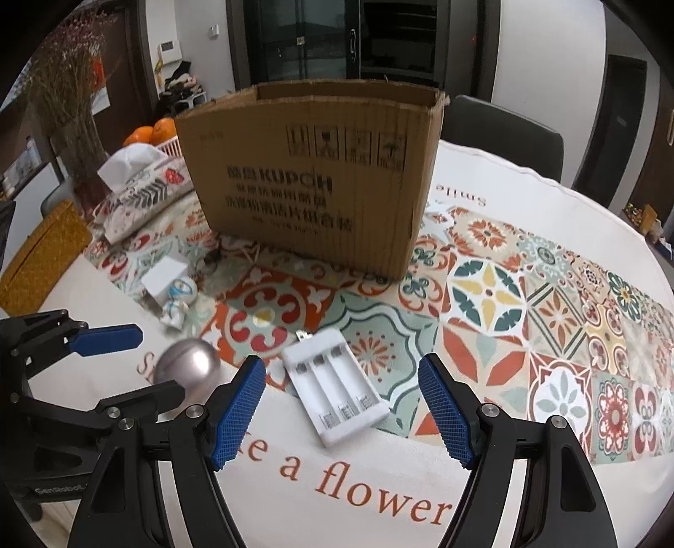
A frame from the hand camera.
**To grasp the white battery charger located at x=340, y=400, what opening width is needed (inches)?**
1.8

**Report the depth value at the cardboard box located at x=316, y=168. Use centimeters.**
16.5

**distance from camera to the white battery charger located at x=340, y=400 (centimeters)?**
15.9

